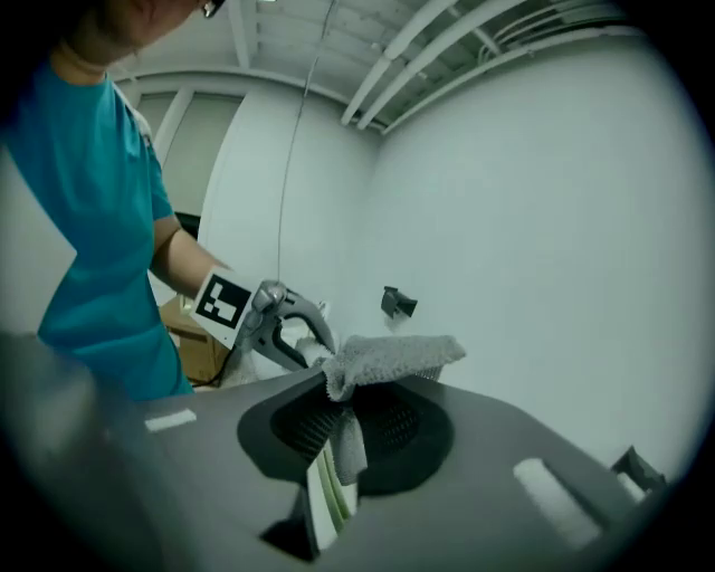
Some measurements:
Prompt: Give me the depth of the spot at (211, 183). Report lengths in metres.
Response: 1.16

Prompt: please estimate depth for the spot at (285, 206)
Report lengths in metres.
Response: 1.47

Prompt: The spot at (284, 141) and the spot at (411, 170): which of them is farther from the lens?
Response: spot at (284, 141)

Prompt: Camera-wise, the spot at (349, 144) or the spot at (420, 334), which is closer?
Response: spot at (420, 334)

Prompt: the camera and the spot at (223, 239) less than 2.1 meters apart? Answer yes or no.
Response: yes

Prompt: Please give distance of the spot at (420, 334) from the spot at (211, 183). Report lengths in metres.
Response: 2.04

